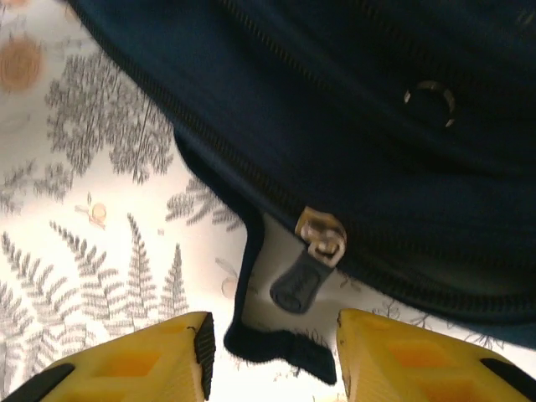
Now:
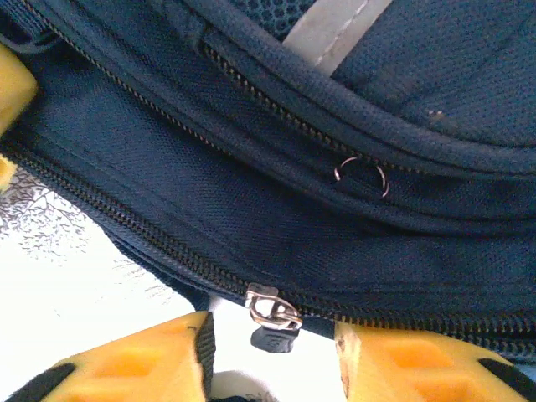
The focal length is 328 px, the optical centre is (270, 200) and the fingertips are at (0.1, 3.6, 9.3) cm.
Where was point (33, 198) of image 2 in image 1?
[127, 114]
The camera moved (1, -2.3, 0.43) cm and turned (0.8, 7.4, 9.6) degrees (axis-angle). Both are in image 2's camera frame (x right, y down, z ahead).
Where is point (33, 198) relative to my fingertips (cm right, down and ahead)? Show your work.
Match in image 1: (127, 114)
Lens distortion: small
With the camera's turn undone = (127, 114) rotated by (-0.8, -7.4, -9.6) degrees = (61, 143)
Shift in y = 143 - 198 = -55 px
Pixels from centre = 143 - 200 = -57 px
Depth = (focal length * move down - pixels from centre * move ahead) / shift = (328 * (-2.3) - (-57) * 0.43) / (-55) = (-754.4 - (-24.51)) / (-55) = -729.89 / (-55) = 13.3 cm
Right of the camera: about -9.8 cm
Down from the camera: about -0.1 cm
From the fingertips = (right, down, depth) - fingertips = (-9.8, -0.1, 13.3) - (0.1, 3.6, 9.3) = (-9.9, -3.7, 4.0) cm
Between the fingers? no
